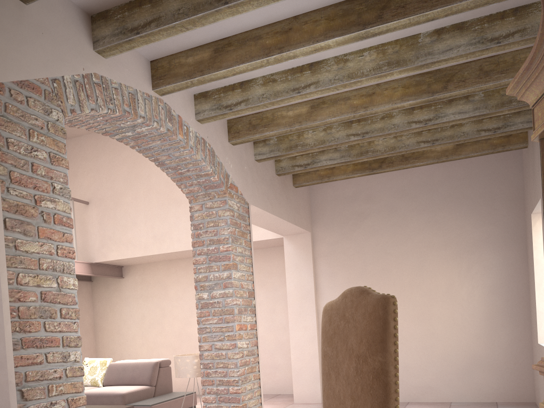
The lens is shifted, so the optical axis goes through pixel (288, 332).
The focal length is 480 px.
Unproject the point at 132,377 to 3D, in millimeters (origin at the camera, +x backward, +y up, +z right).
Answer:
(-6321, -595, -2052)

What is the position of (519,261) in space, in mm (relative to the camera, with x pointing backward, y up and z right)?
(-5468, 807, 2629)

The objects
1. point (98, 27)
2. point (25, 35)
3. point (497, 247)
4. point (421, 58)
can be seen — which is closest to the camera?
point (25, 35)

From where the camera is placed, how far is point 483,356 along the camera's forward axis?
18.5ft

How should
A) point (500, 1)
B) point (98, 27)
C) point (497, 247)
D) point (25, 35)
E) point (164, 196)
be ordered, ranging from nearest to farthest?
point (25, 35)
point (500, 1)
point (98, 27)
point (497, 247)
point (164, 196)

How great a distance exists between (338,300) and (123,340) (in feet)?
22.5

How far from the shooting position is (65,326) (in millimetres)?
2455

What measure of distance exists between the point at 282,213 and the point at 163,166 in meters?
1.76

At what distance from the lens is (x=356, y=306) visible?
212cm

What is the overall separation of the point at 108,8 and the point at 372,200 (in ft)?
12.9

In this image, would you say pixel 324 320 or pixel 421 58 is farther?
pixel 421 58

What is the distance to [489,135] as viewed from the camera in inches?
177

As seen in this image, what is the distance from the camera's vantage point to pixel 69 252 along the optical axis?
8.22 feet

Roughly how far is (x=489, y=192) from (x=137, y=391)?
15.7ft

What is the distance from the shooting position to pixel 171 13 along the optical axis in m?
2.54

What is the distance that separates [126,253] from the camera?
24.4 ft

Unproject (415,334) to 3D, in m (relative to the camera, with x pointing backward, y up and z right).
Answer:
(-5.92, -0.03, 1.56)

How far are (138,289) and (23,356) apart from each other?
6207 millimetres

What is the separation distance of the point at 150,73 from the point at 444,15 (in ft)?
6.16

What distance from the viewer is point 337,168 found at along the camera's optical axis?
553 cm

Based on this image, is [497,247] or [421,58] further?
[497,247]

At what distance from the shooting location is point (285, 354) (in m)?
7.29

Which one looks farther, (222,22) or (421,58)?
(421,58)
